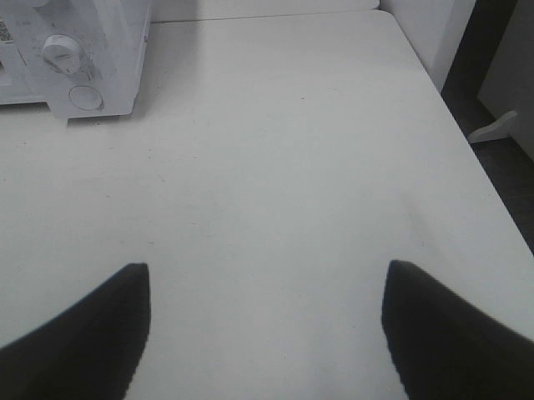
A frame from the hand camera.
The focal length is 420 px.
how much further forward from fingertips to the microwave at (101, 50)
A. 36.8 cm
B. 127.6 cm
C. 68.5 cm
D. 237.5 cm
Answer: A
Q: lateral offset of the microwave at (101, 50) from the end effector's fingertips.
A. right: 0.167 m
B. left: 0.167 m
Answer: B
